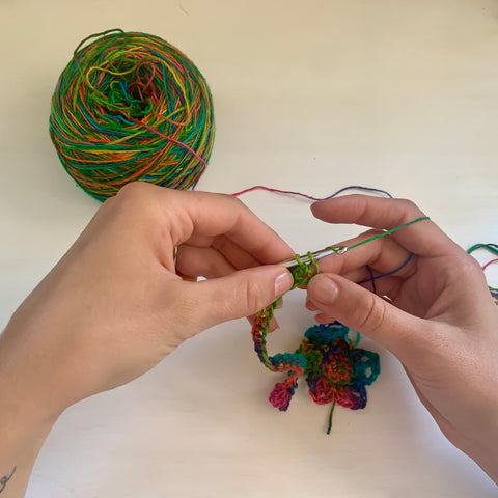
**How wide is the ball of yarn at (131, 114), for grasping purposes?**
98 millimeters.

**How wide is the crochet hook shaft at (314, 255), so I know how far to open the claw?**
5 millimeters.

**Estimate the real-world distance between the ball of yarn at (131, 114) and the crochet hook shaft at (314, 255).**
135 millimeters.

